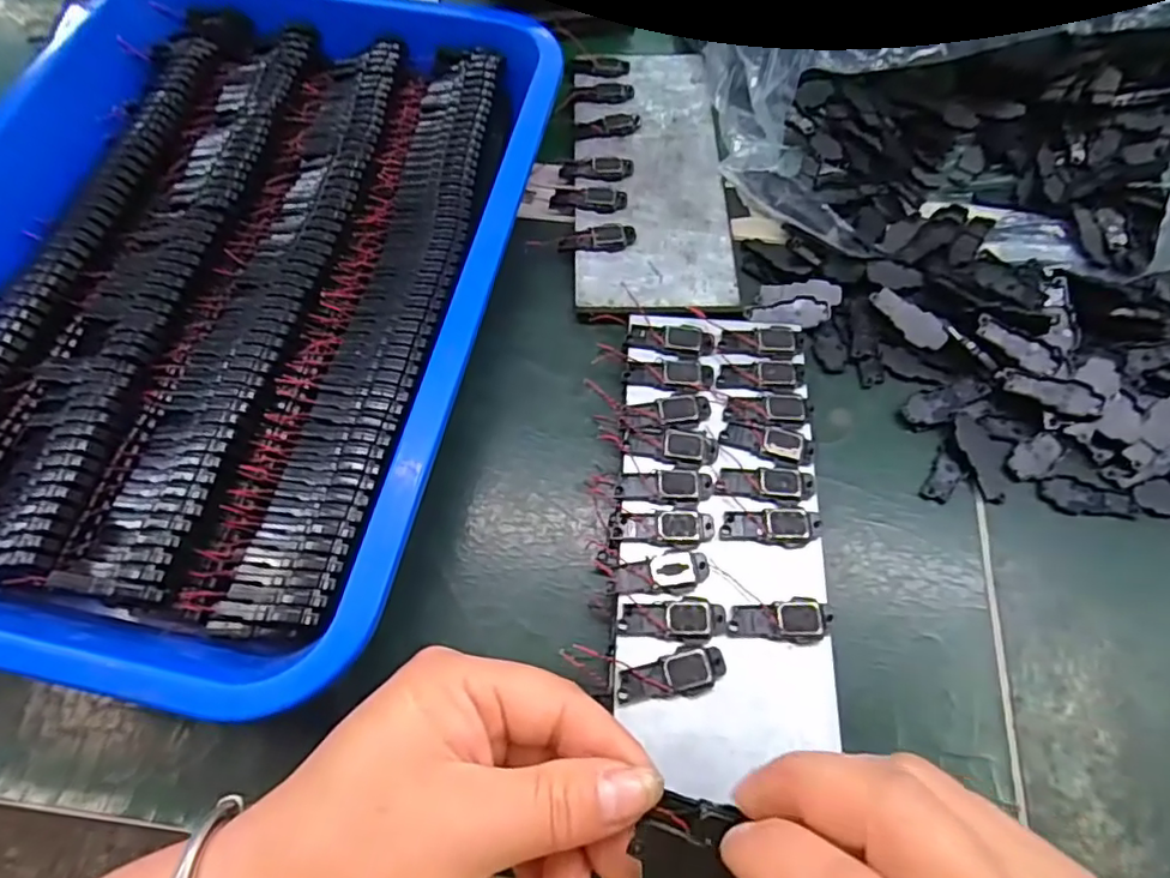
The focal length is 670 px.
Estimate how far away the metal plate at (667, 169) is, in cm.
36.7
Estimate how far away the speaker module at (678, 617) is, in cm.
25.0
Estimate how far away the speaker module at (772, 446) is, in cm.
28.1
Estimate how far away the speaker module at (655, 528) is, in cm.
26.6
